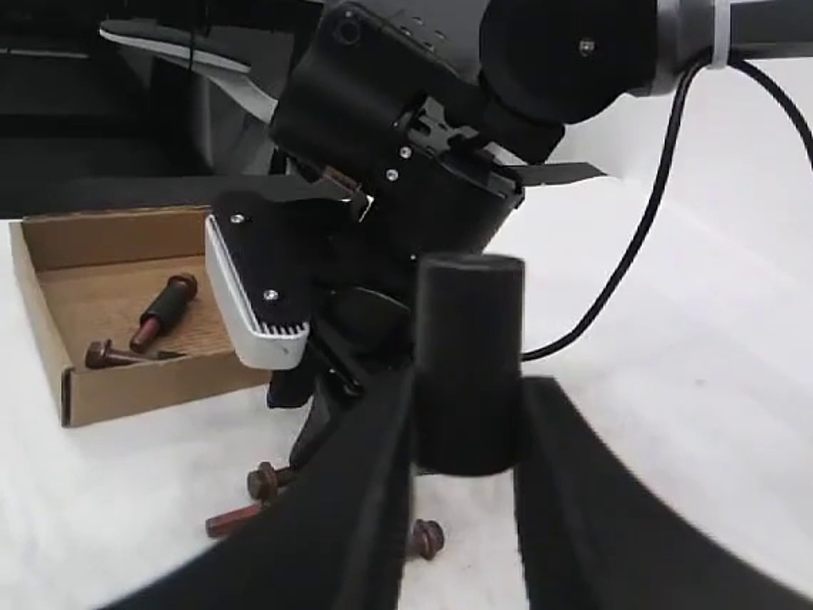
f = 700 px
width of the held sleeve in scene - 1.7 cm
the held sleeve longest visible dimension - 3.5 cm
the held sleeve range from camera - 11.2 cm
